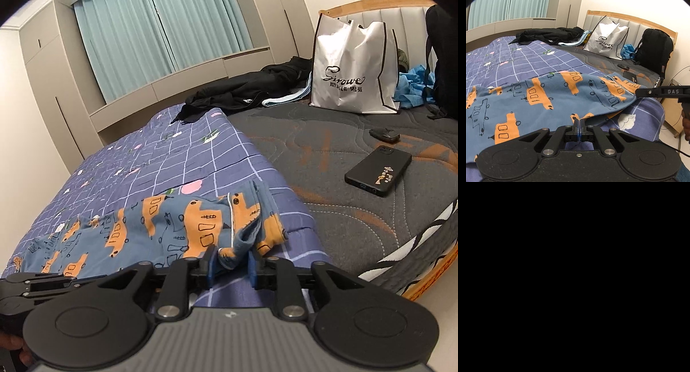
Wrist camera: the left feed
Of the two, point x=243, y=36 and the grey mattress at x=329, y=200, which is closest to the camera?
Answer:
the grey mattress at x=329, y=200
How far is point x=215, y=115 from me, looking through this camera?
Answer:
about 702mm
depth check: point x=68, y=299 beyond the black phone at x=377, y=171? (Y/N)
Answer:
N
Is point x=383, y=134 at less than 600mm from the camera? (Y/N)
Answer:
Y
I need to know: is point x=77, y=155 over 900mm from the camera? (Y/N)
Answer:
Y
what depth is point x=92, y=106 at
Answer:
about 1681mm
How far are the black phone at x=377, y=171 and the grey mattress at x=329, y=200 from each other?
Answer:
about 107mm
distance from camera to point x=153, y=76?
Answer:
about 1940mm
